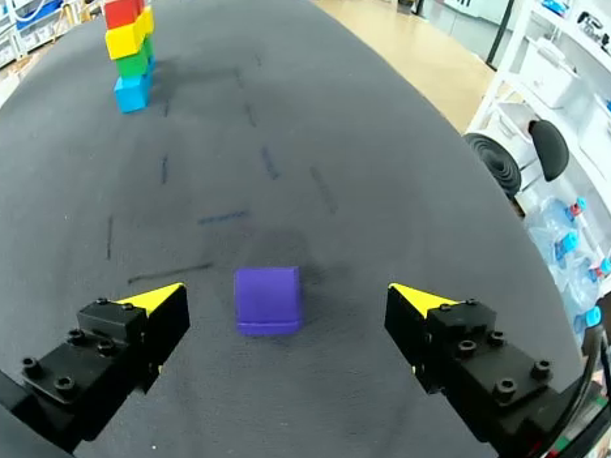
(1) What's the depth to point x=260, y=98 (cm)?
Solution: 25.3 centimeters.
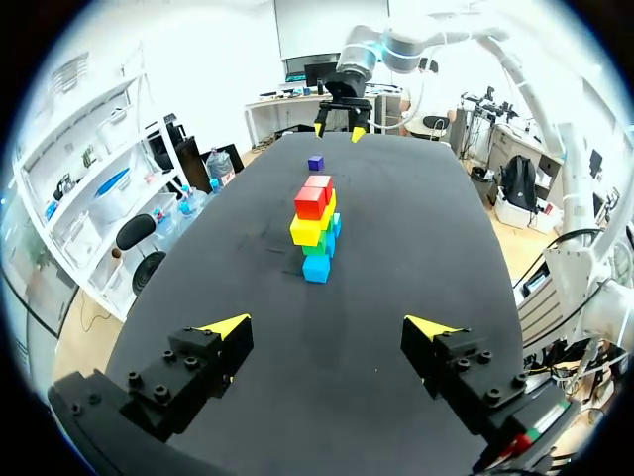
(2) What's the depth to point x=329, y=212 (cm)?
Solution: 29.0 centimeters.
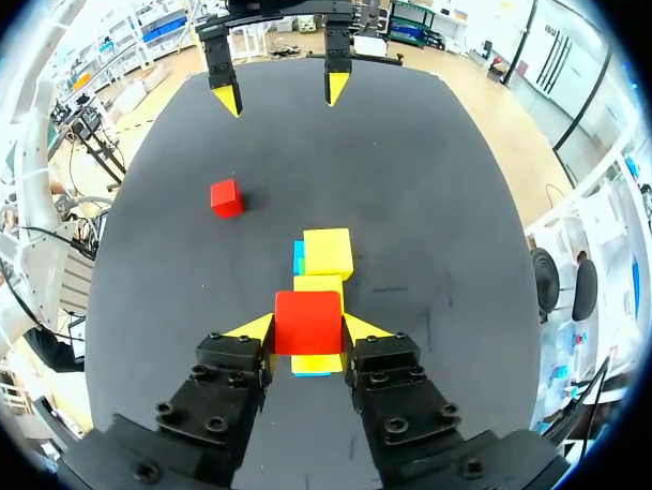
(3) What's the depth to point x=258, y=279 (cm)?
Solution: 22.3 centimeters.
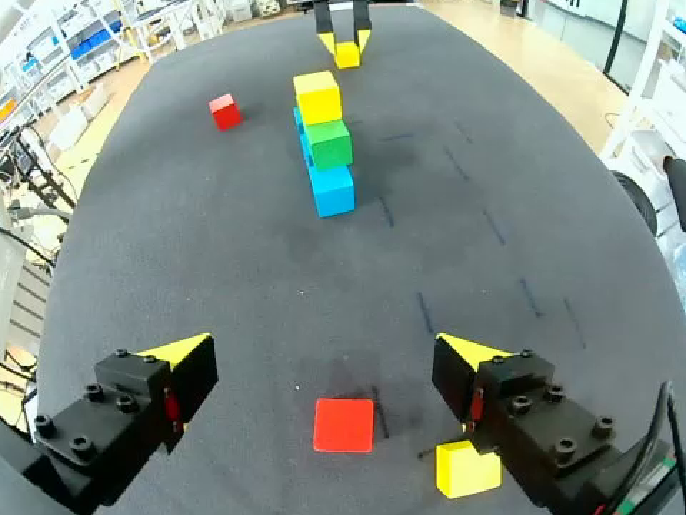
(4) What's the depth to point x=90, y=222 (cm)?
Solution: 26.9 centimeters.
